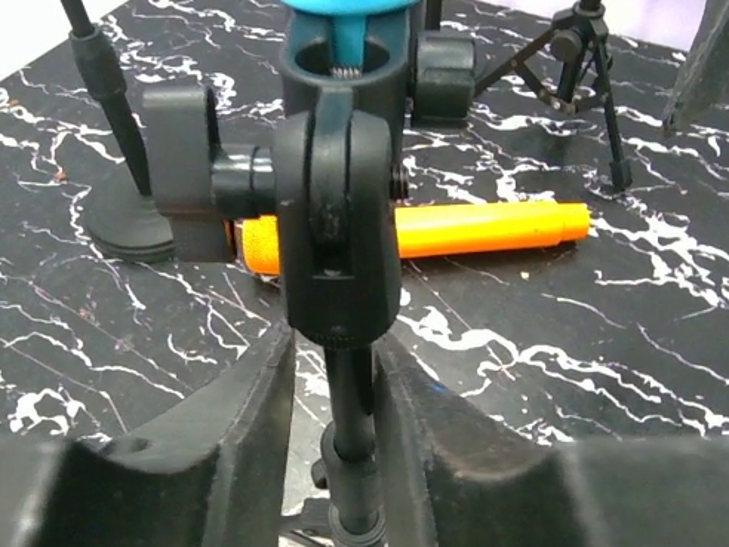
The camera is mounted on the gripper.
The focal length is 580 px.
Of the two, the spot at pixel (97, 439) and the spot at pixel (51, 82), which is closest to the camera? spot at pixel (97, 439)
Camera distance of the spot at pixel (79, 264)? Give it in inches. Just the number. 16.3
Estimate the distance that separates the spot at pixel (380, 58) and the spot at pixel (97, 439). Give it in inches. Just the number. 12.3
